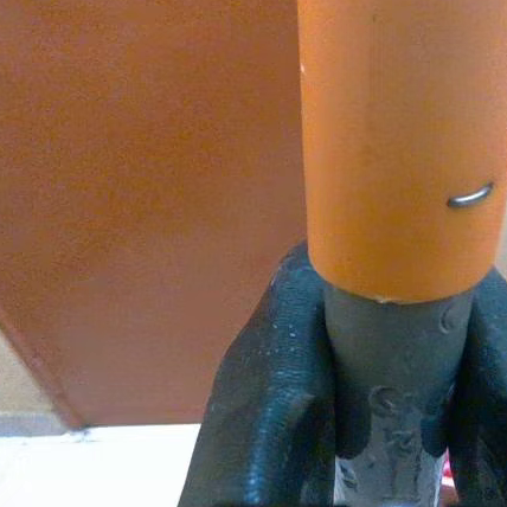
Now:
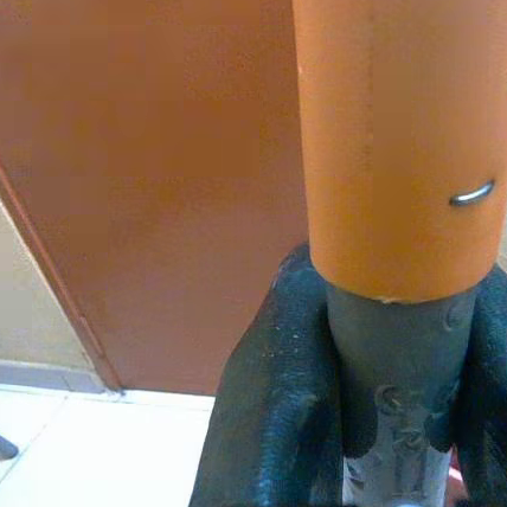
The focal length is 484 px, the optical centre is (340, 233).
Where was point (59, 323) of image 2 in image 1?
[11, 367]
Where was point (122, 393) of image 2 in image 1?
[85, 432]
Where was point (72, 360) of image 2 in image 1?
[28, 403]
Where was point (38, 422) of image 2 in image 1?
out of view
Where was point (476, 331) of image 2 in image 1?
on the gripper
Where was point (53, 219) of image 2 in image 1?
out of view
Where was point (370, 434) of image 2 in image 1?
on the gripper
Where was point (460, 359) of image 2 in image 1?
on the gripper
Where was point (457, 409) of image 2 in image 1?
on the gripper
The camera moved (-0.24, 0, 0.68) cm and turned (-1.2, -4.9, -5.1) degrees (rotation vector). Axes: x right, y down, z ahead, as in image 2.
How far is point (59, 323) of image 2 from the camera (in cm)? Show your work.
In image 1: (11, 367)
Lens distortion: small
Corrected for the turn = (11, 367) rotated by (1.2, 4.9, 5.1) degrees = (60, 323)
Disparity in x = 60 - 59 = 1 px, too small to triangulate
Depth: about 100.7 cm
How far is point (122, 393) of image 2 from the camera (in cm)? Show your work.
In image 1: (85, 432)
Lens distortion: small
Corrected for the turn = (85, 432) rotated by (1.2, 4.9, 5.1) degrees = (122, 392)
Disparity in y = 392 - 393 = -1 px, too small to triangulate
Depth: about 107.4 cm
